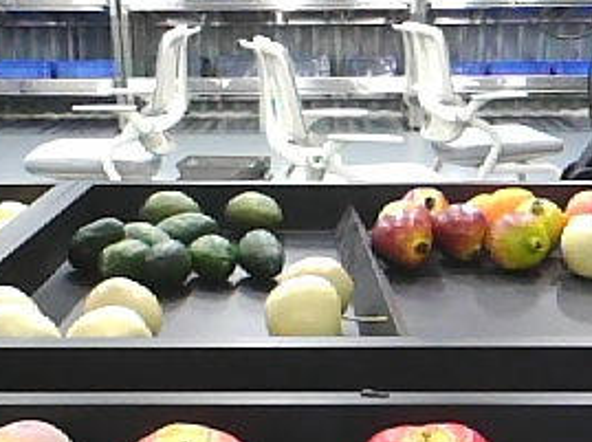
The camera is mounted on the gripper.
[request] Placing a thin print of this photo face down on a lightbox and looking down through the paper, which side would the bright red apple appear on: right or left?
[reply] left
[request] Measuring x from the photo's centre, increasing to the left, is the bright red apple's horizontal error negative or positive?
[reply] negative
